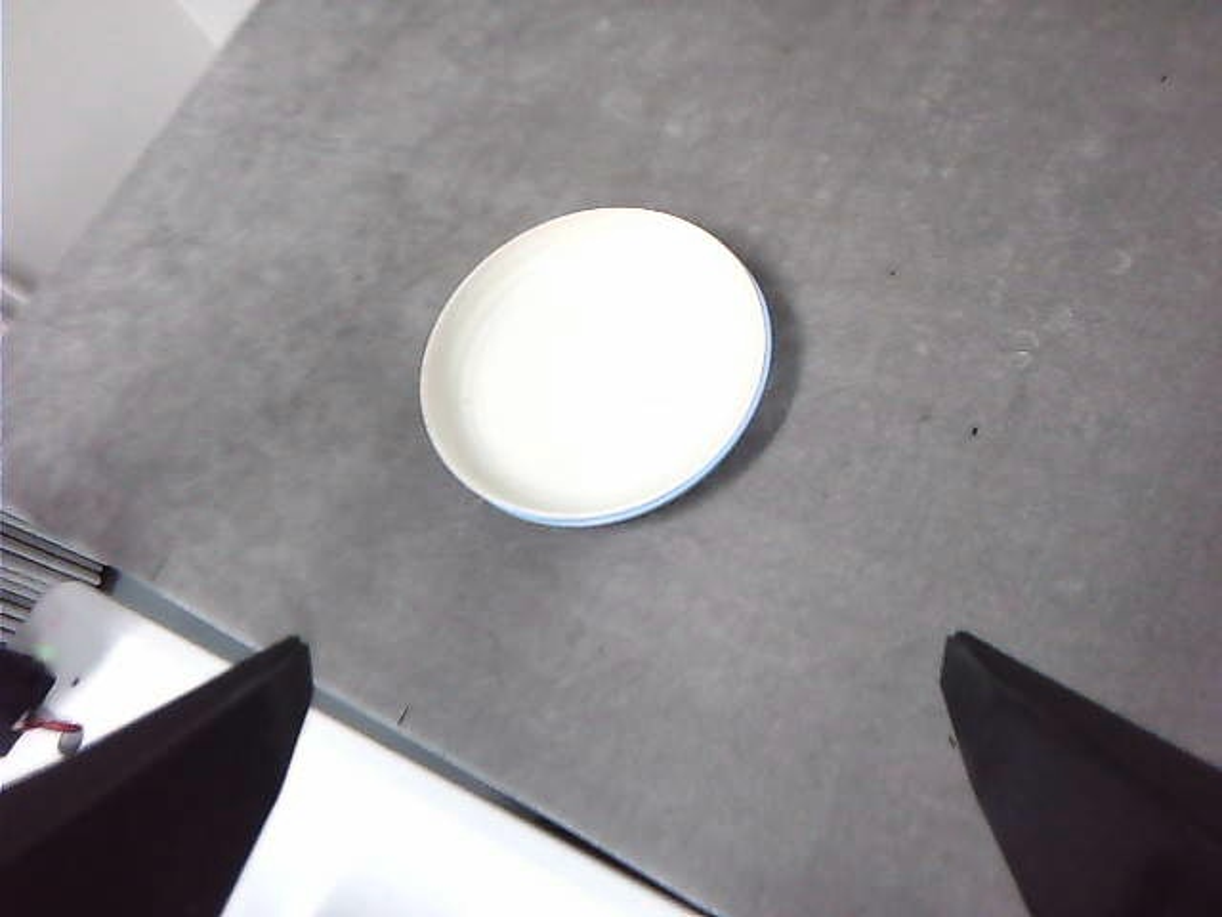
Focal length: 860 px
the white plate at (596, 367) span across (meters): 0.196
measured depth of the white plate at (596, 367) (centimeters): 50.4
